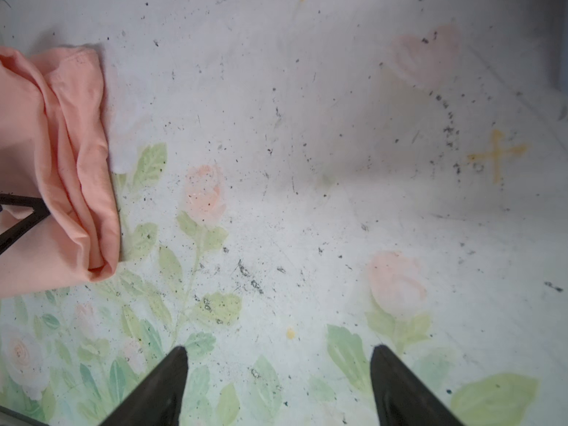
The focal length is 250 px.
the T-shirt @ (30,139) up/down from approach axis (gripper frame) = Up 4.2 centimetres
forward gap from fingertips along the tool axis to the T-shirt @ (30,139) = 20.3 centimetres
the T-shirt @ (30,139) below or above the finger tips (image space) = Above
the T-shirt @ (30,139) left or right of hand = Left
